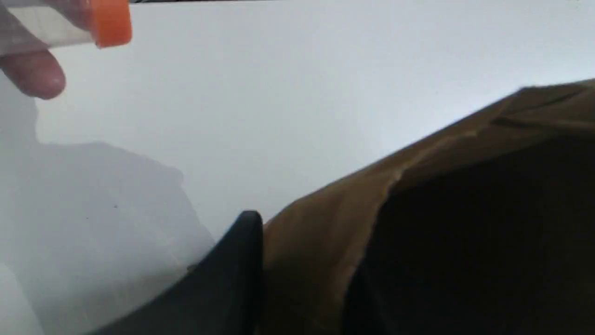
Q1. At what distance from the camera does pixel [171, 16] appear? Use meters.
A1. 0.361 meters

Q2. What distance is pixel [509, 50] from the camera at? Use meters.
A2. 0.462 meters

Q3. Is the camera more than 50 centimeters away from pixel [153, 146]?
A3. No

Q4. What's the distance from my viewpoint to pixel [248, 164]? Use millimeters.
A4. 343 millimeters

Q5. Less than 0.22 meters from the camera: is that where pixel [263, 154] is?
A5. No

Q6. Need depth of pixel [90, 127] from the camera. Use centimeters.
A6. 31.7 centimeters

